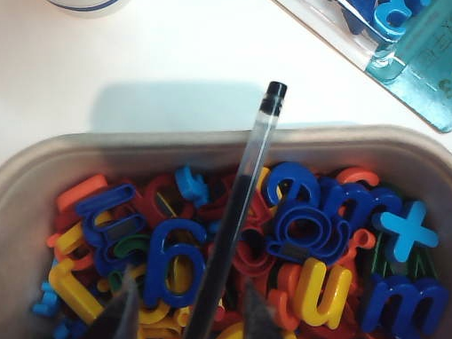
Prompt: Along the gripper's pointing direction, would the pulp tray at (x=9, y=188) lie beyond a 10 centimeters advance? True or false?
Response: False.

Prompt: In this image, is the pen at (x=234, y=218) less than 2 centimeters from the tips of the fingers? True or false?
Response: False.

Prompt: how far left or right do the fingers have to go to be in line with the pulp tray at (x=9, y=188)
Measure in cm.
Response: 7.0 centimeters left.

